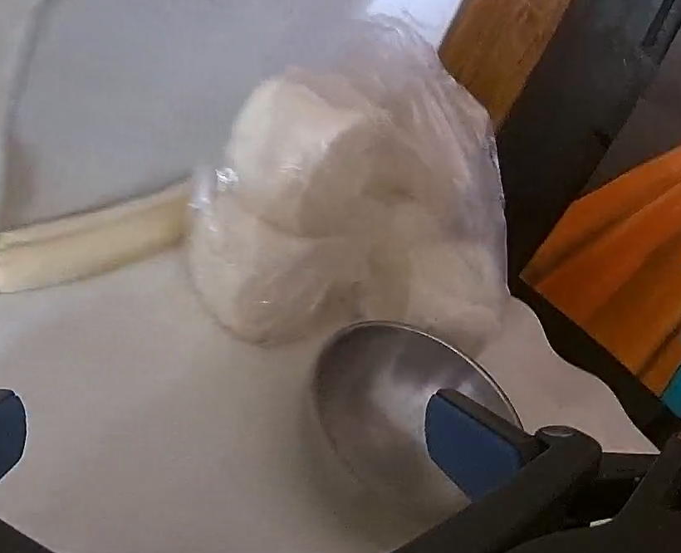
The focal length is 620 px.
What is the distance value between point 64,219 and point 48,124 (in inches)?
2.56

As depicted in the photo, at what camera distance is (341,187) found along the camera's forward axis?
30.2cm

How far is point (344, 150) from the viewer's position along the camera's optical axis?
289mm

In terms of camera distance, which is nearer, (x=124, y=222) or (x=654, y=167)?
(x=124, y=222)

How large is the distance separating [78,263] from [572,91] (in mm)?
571

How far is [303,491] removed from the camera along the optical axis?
0.29m

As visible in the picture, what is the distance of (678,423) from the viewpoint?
718mm

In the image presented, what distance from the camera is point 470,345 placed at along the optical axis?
0.36 meters

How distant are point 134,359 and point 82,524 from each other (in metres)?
0.10

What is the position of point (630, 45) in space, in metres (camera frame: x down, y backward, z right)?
(-0.245, -0.602, 0.332)

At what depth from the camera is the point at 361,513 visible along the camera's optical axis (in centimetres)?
27.4

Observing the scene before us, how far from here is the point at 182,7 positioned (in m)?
0.30

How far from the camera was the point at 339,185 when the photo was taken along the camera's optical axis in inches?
11.81

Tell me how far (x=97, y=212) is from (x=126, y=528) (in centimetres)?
18.0

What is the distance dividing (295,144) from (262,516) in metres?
0.17

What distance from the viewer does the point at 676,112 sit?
0.60 metres

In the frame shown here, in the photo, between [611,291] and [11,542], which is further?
[611,291]

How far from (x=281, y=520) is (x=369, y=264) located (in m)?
0.14

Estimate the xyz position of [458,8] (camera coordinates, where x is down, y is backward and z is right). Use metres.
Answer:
(-0.211, -0.463, 0.101)

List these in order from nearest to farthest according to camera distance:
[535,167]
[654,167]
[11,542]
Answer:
[11,542], [654,167], [535,167]

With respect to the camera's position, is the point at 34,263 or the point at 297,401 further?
the point at 297,401

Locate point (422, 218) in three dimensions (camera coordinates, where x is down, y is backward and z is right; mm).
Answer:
(-30, -332, 44)

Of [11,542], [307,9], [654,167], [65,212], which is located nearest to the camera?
[11,542]
